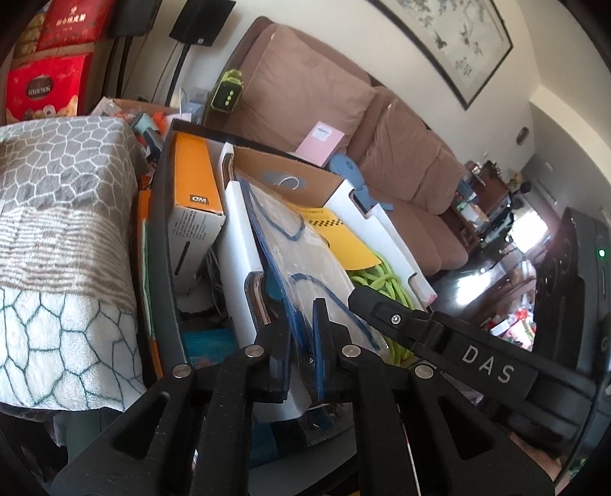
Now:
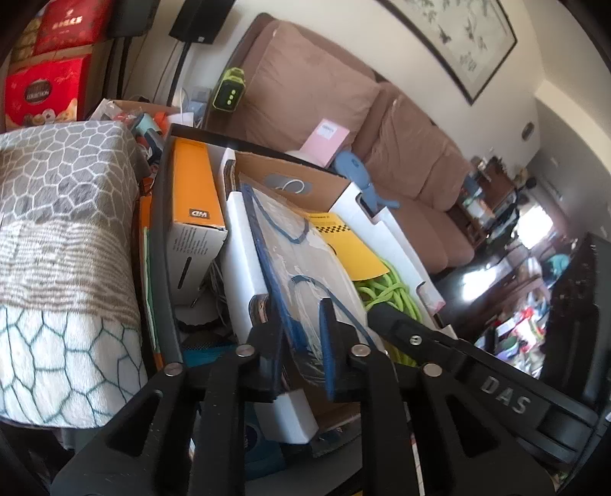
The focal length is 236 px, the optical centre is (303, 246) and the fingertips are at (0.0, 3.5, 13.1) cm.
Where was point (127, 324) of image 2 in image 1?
[124, 309]
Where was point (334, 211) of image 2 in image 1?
[328, 206]
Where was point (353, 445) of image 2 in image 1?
[347, 435]
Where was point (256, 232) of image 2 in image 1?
[254, 222]
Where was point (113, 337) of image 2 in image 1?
[109, 320]
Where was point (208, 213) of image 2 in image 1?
[207, 199]
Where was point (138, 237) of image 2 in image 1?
[136, 229]
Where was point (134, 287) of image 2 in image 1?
[131, 275]
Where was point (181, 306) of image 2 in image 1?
[178, 294]
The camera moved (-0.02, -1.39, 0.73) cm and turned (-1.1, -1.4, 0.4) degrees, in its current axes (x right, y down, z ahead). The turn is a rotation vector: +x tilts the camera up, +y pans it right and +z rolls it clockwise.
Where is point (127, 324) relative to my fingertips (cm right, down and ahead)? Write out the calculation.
In image 1: (124, 309)
Lens distortion: too large to triangulate
Depth by eye ~ 14.6 cm
Right of the camera ~ -14.4 cm
Down from the camera ~ 6.4 cm
Offset = (right, down, depth) - fingertips = (-14.4, 6.4, 14.6) - (0.0, 3.5, 13.1) = (-14.4, 2.9, 1.5) cm
Between the fingers? no
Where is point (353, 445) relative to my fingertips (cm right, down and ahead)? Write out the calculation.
In image 1: (347, 435)
Lens distortion: too large to triangulate
Depth by eye ~ 14.6 cm
Right of the camera ~ 4.3 cm
Down from the camera ~ 17.2 cm
Offset = (right, down, depth) - fingertips = (4.3, 17.2, 14.6) - (0.0, 3.5, 13.1) = (4.3, 13.7, 1.5) cm
Between the fingers? no
